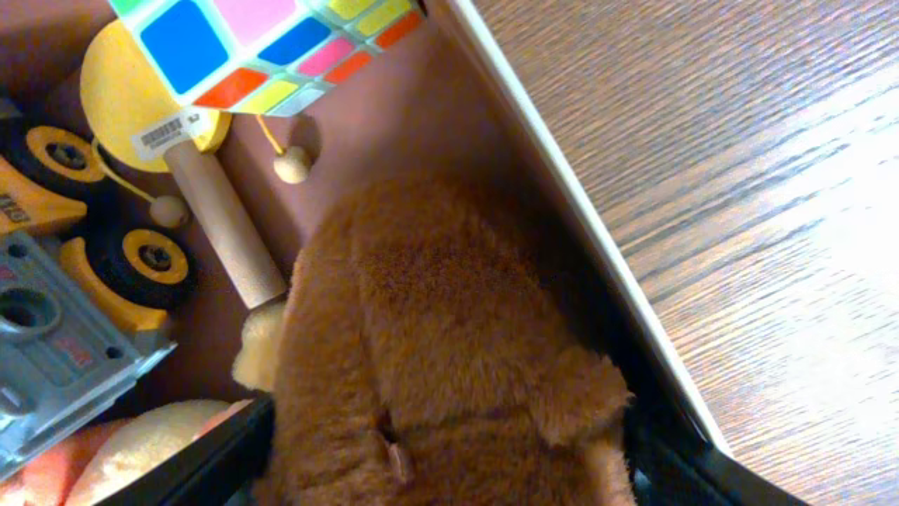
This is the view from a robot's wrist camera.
**Need to align with the multicoloured cube seen at 250,56: what's my horizontal and vertical correction?**
left by 43 mm and up by 67 mm

**What's the depth to the brown plush seen at 451,405?**
76 mm

**Tell me whether the hand should shift up or down, as the wrist camera sees it, to point at the brown plush seen at 451,405.**
up

**Compute the distance along the gripper's forward axis from the finger tips to the multicoloured cube seen at 250,56.**
37 mm

